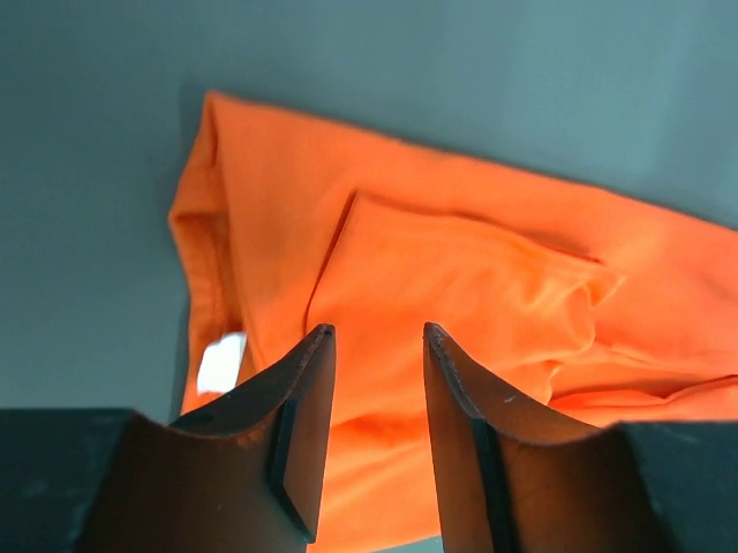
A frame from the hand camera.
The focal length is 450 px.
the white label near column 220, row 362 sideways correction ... 6.1 centimetres left
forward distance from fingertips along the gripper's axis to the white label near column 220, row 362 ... 0.5 centimetres
